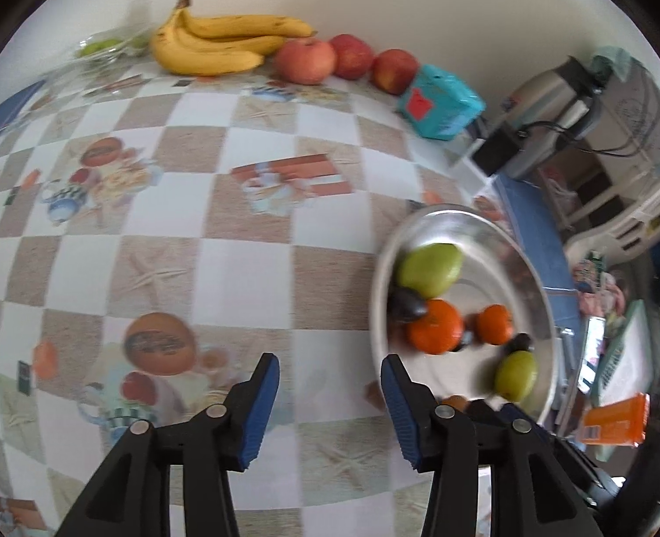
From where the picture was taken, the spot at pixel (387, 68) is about 30.7 cm away.
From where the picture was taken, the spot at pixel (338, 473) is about 13.9 cm away.
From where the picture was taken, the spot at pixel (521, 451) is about 5.0 cm away.
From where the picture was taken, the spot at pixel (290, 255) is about 19.0 cm away.
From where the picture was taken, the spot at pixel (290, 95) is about 26.5 cm away.
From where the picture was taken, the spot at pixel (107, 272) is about 14.3 cm away.
